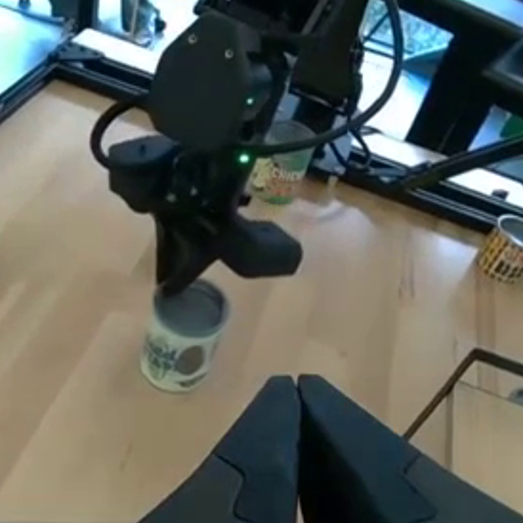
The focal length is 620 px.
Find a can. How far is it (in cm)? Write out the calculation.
Location: (189, 319)
Edges: (149, 328), (218, 342)
Span in pixels = √((218 − 149)² + (342 − 328)²) = 70 px
True span ≈ 5.9 cm
Distance = focal length × true span ÷ span in pixels = 620 × 5.9 ÷ 70 = 52.3 cm
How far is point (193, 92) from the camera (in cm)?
37.4
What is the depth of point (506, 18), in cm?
107.0
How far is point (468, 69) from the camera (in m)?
1.151
